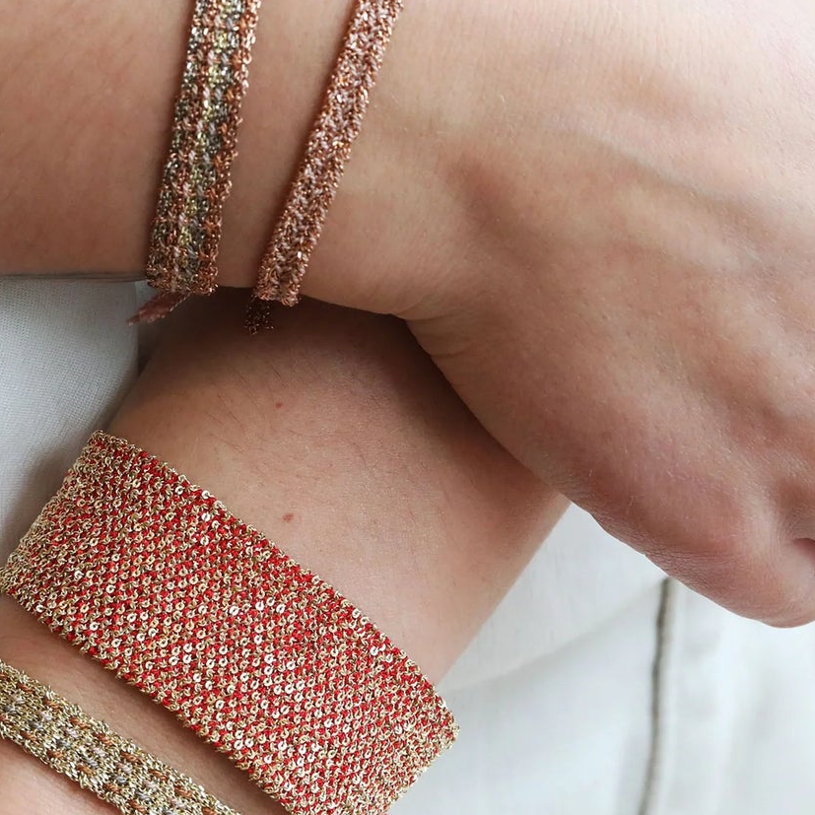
**Question:** Need depth of the gold mesh bracelet at 214,80 from the camera. Tell me briefly.
**Answer:** I'd estimate 23.1cm.

**Question:** How far away from the viewer does the rose gold woven bracelet at 345,91 sit? Tell me briefly.
**Answer:** I'd say 23.5cm.

**Question:** how far away is the woven red bracelet at 228,642 from the camera in this shot
Tell me briefly.
**Answer:** It's about 24.1cm away.

**Question:** Is pixel 345,675 in excess of 40cm from the lens?
**Answer:** No.

